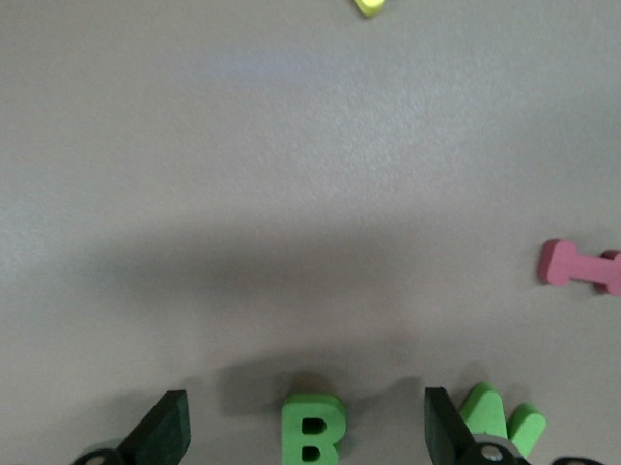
gripper tip distance to the green letter at (x=312, y=416) ... 1.1 cm.
